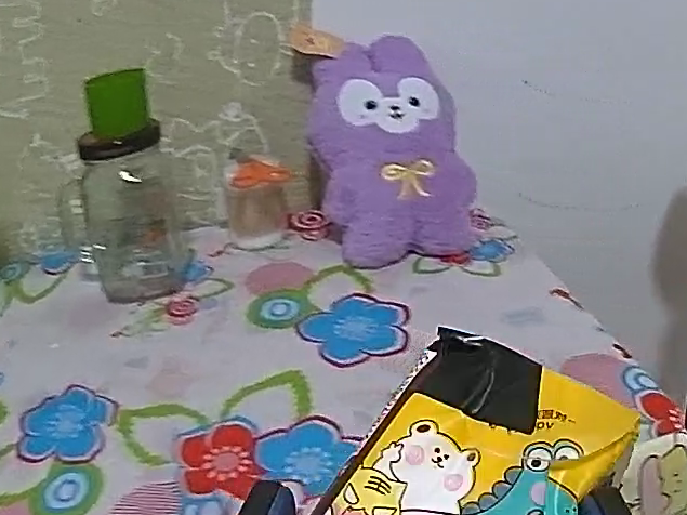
<question>Quick check: width of the purple plush bunny @ x=379, y=128 (centimeters)?</question>
<answer>Looks like 12.0 centimetres.</answer>
<question>Need depth of the green lid @ x=114, y=94 from the camera. Report lengths in centimeters.</question>
<answer>Looks like 44.7 centimetres.</answer>
